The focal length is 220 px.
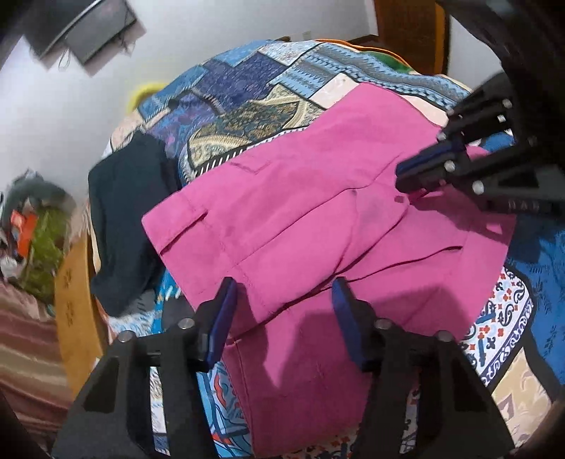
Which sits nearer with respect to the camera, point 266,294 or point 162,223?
point 266,294

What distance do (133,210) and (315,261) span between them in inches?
11.44

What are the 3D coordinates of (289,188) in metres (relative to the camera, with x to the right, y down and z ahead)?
(0.004, -0.028, 0.157)

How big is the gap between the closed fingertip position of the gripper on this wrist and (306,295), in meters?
0.02

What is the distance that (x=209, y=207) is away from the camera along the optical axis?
15.4cm

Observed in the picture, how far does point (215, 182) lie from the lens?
167 millimetres

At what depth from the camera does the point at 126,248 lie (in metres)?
0.26

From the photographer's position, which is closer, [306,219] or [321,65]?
[306,219]

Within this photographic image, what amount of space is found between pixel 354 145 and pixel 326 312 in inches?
5.80

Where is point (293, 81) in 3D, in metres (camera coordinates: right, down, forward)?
(0.021, -0.315, 0.390)

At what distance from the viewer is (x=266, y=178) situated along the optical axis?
0.525ft

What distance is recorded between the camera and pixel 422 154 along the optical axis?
0.394ft

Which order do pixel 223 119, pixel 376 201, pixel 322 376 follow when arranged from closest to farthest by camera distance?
pixel 322 376, pixel 376 201, pixel 223 119

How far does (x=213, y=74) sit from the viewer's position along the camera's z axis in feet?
1.59

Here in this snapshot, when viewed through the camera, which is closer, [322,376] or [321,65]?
[322,376]

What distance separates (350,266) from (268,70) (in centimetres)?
52.5

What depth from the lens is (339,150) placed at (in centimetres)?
18.1

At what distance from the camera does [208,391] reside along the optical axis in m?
0.11

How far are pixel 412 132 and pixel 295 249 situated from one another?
0.17 m

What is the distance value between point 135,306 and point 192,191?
27.8 centimetres

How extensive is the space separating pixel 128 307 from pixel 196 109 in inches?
19.41

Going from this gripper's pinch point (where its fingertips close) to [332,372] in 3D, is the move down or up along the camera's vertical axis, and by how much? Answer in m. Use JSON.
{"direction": "down", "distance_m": 0.037}

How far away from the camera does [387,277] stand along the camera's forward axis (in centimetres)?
11.3

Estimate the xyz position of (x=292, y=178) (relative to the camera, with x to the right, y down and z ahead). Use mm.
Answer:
(7, -36, 160)

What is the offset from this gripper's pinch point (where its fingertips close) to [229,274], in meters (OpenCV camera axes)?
(-0.034, -0.005, 0.001)

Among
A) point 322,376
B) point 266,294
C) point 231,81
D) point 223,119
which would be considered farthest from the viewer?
point 231,81

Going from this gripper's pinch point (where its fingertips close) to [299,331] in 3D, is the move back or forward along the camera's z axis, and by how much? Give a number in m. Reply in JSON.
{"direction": "back", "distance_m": 0.025}
